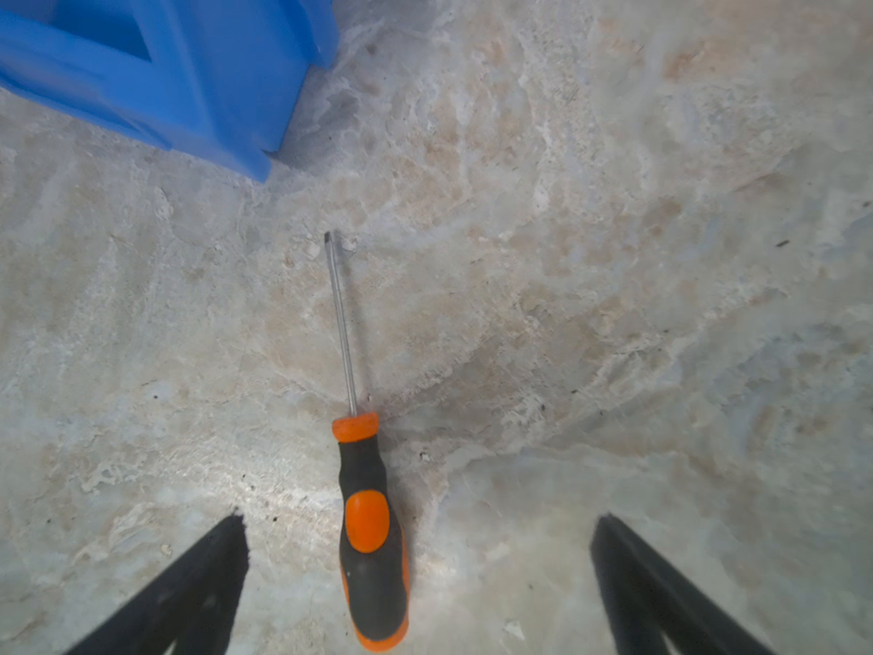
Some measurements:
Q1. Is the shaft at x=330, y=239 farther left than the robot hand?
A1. Yes.

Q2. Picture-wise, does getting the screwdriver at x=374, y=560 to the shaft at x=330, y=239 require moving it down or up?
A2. up

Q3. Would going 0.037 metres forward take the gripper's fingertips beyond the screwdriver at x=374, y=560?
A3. Yes.

